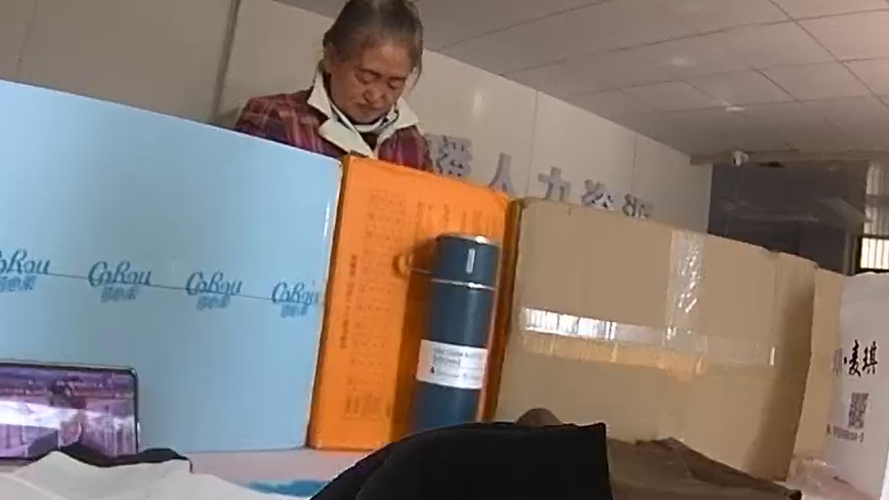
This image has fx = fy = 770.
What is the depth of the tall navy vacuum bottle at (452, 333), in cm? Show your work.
True size ≈ 6.2 cm
Endpoints: (425, 330), (489, 339)
Size in pixels = √((489 − 425)² + (339 − 330)²) = 65 px
Depth = focal length × true size / size in pixels = 770 × 6.2 / 65 = 73.4 cm
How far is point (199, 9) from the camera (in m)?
4.057
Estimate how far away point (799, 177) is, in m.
5.454
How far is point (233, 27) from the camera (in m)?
4.173
